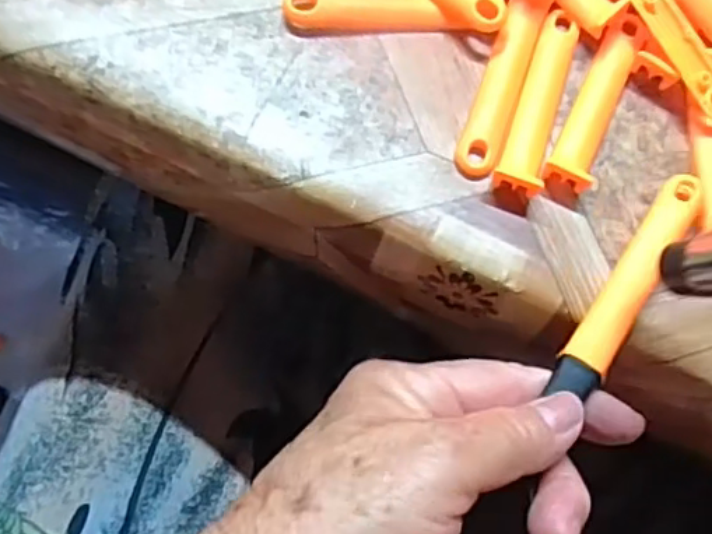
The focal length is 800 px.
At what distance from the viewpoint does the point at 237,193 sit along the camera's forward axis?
0.924 ft

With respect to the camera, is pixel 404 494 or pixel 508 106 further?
pixel 508 106

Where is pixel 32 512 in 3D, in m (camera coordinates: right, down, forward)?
(-0.144, 0.110, 0.381)

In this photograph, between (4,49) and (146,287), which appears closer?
(4,49)

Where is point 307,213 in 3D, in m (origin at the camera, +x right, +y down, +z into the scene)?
(-0.016, -0.018, 0.272)

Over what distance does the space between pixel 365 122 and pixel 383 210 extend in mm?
33

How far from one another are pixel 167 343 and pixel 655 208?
0.790ft

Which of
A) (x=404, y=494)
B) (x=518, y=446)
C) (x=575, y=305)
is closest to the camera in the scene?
(x=404, y=494)

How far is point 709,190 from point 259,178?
15.7 centimetres

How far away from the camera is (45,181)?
0.55 meters

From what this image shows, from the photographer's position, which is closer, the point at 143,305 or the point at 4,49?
the point at 4,49

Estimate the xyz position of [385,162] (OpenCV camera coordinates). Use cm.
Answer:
(1.0, -3.5, 27.2)

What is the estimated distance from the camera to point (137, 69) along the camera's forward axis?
0.902 ft

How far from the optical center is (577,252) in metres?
0.27

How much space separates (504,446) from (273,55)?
0.15 metres

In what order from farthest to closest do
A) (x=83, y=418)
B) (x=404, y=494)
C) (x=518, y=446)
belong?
1. (x=83, y=418)
2. (x=518, y=446)
3. (x=404, y=494)

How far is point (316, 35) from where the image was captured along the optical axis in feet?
0.93

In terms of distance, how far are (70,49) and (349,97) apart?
0.09m

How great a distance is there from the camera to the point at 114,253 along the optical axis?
1.352 ft

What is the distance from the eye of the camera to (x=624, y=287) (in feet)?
0.84

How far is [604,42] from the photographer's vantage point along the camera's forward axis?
11.32 inches

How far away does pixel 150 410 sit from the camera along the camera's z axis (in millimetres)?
390

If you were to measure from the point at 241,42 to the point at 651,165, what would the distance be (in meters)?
0.15
